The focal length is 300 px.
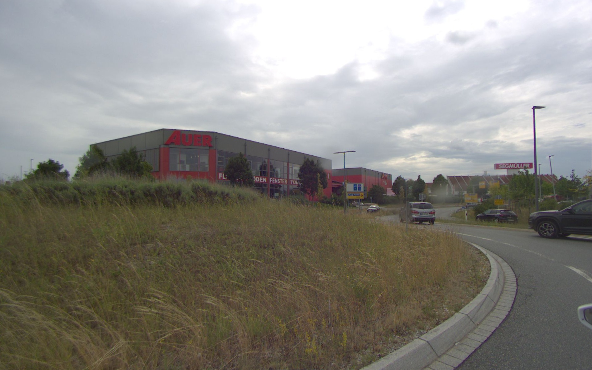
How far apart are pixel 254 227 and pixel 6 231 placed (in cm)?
408

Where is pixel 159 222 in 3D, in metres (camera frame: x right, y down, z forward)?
(-2.97, 0.72, 6.49)

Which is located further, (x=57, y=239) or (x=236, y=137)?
(x=236, y=137)

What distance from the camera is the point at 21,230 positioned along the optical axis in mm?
4875

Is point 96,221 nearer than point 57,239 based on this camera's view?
No

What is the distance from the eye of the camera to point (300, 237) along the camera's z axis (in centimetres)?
677

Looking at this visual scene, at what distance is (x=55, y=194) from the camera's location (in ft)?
23.8

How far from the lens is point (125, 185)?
7.99 metres

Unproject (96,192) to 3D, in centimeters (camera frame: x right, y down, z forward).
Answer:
(-492, 12, 740)

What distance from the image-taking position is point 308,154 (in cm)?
7203

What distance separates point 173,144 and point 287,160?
25.1 meters

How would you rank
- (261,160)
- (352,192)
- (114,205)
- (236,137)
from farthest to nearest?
1. (261,160)
2. (236,137)
3. (352,192)
4. (114,205)

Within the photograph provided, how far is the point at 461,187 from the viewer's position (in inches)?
2874

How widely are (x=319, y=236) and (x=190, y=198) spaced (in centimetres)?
435

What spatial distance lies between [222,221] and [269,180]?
5243cm

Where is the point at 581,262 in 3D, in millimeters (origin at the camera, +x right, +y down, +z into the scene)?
(6473, 1650, 6930)

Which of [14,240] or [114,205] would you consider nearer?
[14,240]

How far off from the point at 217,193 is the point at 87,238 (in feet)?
17.1

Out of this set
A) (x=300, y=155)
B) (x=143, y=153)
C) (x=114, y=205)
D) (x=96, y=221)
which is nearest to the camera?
(x=96, y=221)

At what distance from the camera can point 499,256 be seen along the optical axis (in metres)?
7.27

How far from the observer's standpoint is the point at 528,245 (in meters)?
9.70

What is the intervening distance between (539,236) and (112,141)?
59.2 metres

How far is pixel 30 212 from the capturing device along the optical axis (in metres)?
6.19
